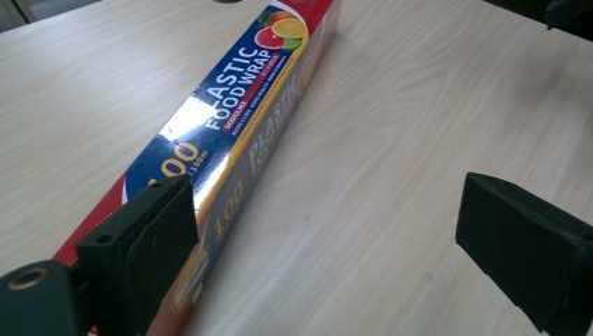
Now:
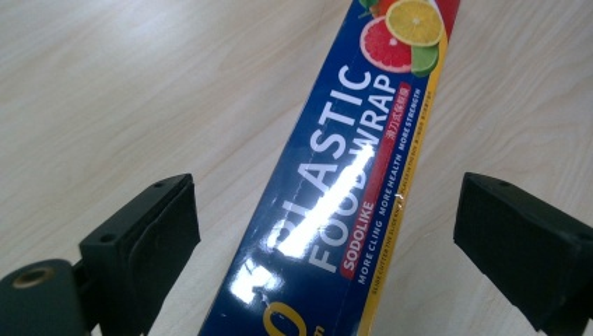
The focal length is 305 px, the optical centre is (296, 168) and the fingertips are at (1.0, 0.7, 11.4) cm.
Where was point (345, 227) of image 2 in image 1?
[228, 111]
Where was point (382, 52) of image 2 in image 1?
[266, 41]
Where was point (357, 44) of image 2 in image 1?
[252, 38]
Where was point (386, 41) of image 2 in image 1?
[270, 36]
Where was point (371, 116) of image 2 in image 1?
[253, 67]
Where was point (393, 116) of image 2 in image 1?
[266, 67]
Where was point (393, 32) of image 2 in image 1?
[275, 32]
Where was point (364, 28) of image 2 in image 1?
[258, 31]
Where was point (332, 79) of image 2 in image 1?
[234, 53]
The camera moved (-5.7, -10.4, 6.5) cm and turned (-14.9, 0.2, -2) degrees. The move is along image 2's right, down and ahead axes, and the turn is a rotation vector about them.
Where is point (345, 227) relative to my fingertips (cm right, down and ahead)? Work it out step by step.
Same point in image 1: (228, 111)
Lens distortion: small
With the camera's turn undone = (228, 111) rotated by (14.9, -0.2, 2) degrees = (224, 20)
Parallax in y = 20 − 227 = -207 px
Pixels from centre = 20 − 168 = -148 px
Depth = (focal length × move down − pixels from centre × move ahead) ÷ parallax = (305 × (-10.4) − (-148) × 6.5) ÷ (-207) = (-3172 − (-962)) ÷ (-207) = -2210 ÷ (-207) = 10.7 cm
Right of the camera = (x − centre x) × depth ÷ focal length = (345 − 296) × 10.7 ÷ 305 = 1.7 cm
Down from the camera = (y − centre y) × depth ÷ focal length = (227 − 168) × 10.7 ÷ 305 = 2.1 cm
Offset = (right, down, depth) − fingertips = (1.7, 2.1, 10.7) − (1.0, 0.7, 11.4) = (0.7, 1.4, -0.7) cm
Would closing now pinch that exact spot? maybe
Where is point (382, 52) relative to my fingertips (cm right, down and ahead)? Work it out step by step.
Same point in image 1: (266, 41)
Lens distortion: small
With the camera's turn undone = (266, 41) rotated by (14.9, -0.2, 2) degrees = (267, -67)
Parallax in y = -67 − 52 = -119 px
Pixels from centre = -67 − 168 = -235 px
Depth = (focal length × move down − pixels from centre × move ahead) ÷ parallax = (305 × (-10.4) − (-235) × 6.5) ÷ (-119) = (-3172 − (-1527.5)) ÷ (-119) = -1644.5 ÷ (-119) = 13.8 cm
Right of the camera = (x − centre x) × depth ÷ focal length = (382 − 296) × 13.8 ÷ 305 = 3.9 cm
Down from the camera = (y − centre y) × depth ÷ focal length = (52 − 168) × 13.8 ÷ 305 = -5.2 cm
Offset = (right, down, depth) − fingertips = (3.9, -5.2, 13.8) − (1.0, 0.7, 11.4) = (2.9, -5.9, 2.4) cm
Would closing now pinch that exact spot? no
